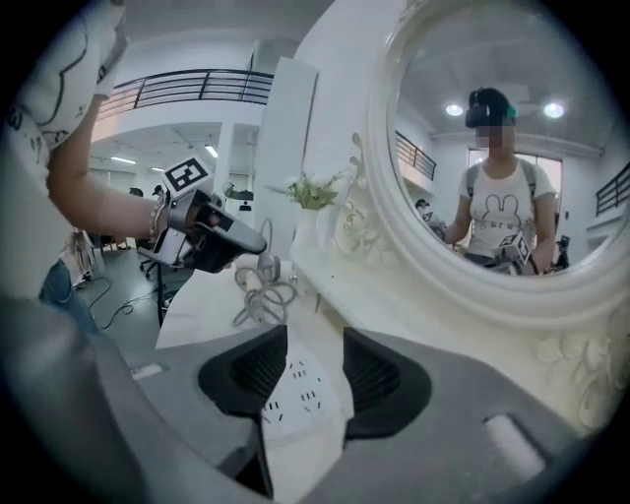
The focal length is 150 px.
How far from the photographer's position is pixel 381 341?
80mm

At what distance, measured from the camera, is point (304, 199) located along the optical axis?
439 millimetres

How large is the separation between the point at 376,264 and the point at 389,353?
0.804ft

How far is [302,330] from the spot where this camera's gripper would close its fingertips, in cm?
18.5

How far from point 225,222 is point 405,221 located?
273 millimetres

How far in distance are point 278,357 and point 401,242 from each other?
0.235m

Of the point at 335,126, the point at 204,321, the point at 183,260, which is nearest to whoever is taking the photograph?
the point at 183,260

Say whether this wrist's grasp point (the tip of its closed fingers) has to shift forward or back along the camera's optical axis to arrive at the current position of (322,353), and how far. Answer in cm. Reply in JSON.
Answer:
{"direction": "forward", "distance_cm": 11.0}

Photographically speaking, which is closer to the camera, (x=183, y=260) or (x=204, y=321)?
(x=183, y=260)

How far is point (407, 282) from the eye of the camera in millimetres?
227

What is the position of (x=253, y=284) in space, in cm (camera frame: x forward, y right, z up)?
(32.5, -14.7, -7.4)

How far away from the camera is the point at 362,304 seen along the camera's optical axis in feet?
0.700

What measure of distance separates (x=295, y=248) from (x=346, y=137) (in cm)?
38.4

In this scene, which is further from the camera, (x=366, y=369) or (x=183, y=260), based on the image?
(x=183, y=260)

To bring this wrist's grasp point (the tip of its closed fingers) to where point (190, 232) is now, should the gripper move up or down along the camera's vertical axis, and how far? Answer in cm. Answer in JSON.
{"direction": "up", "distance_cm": 8.1}

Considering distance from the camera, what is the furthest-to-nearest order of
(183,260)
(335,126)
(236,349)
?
(335,126) → (183,260) → (236,349)

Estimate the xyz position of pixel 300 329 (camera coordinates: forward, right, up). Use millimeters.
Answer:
(266, -31, -146)

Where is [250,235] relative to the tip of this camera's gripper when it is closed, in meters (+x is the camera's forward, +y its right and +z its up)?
(0.101, -0.091, 0.079)

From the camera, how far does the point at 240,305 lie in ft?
0.952

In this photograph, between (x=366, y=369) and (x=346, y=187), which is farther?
(x=346, y=187)

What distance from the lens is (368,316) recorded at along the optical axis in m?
0.188

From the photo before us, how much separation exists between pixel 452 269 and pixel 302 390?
0.249 m

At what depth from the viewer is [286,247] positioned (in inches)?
36.80

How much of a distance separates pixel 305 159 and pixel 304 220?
50.8cm

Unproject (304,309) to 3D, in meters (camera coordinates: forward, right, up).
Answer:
(0.320, -0.028, -0.127)

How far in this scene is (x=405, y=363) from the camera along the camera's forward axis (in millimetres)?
53

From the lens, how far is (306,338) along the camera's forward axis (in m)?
0.247
